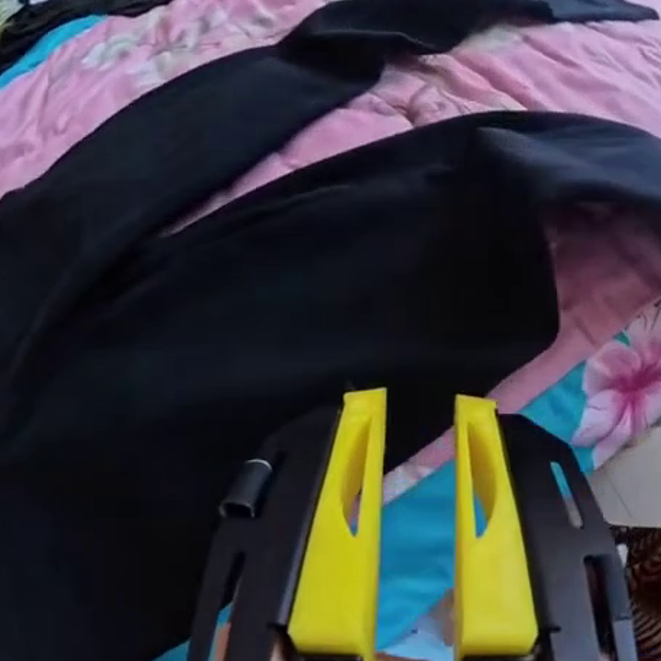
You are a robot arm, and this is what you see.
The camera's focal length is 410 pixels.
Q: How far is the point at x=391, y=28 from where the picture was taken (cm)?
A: 43.3 cm.
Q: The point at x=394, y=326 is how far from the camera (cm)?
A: 25.8 cm.
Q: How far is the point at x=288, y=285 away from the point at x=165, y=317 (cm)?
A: 9.3 cm.
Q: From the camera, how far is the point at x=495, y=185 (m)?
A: 0.272 m.
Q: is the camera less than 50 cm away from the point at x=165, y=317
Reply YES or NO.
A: YES.
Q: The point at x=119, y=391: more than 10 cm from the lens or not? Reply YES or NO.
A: YES.
